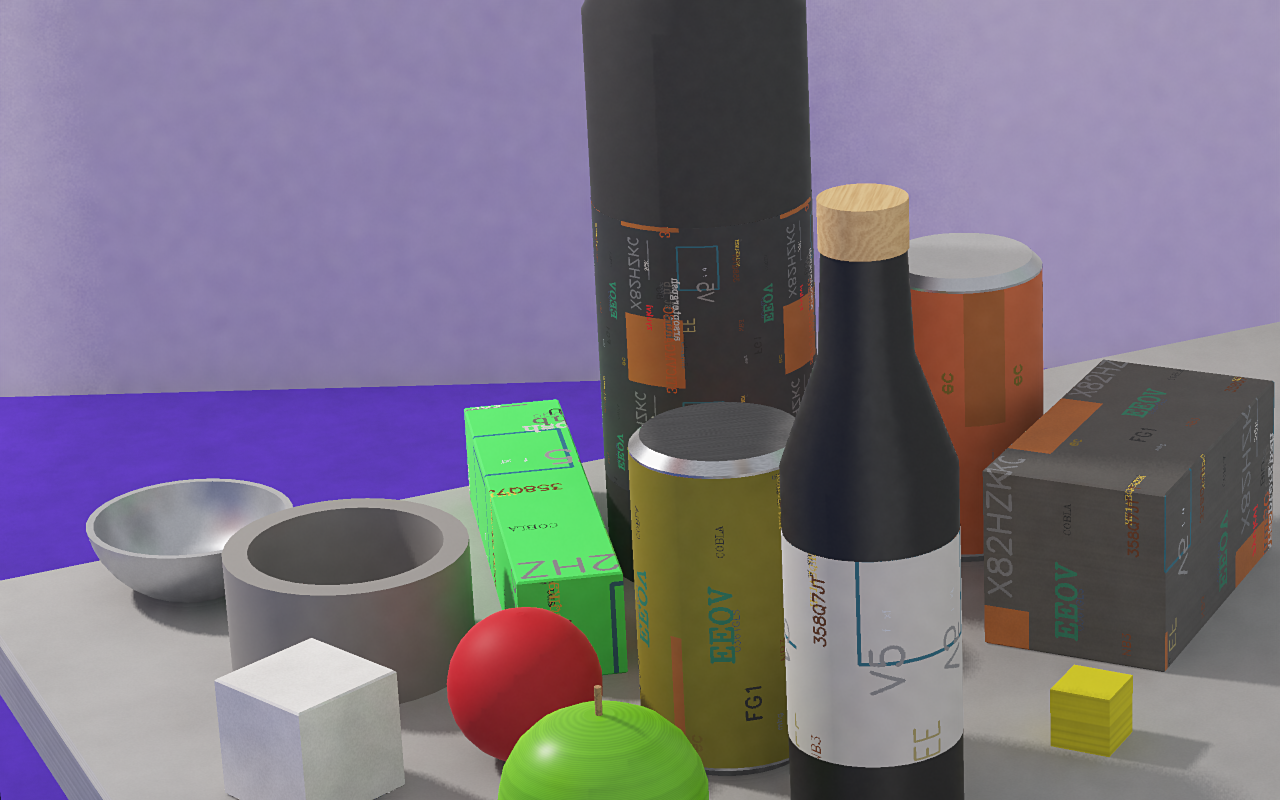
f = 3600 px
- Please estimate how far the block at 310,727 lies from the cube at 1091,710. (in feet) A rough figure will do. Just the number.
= 1
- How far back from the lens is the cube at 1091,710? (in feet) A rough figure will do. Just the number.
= 4
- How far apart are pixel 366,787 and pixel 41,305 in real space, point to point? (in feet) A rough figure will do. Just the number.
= 10
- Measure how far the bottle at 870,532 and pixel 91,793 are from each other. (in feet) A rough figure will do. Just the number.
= 1
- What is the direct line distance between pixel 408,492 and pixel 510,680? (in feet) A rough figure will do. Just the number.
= 9
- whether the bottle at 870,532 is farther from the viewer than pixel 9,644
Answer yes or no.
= no
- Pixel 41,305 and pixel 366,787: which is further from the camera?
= pixel 41,305
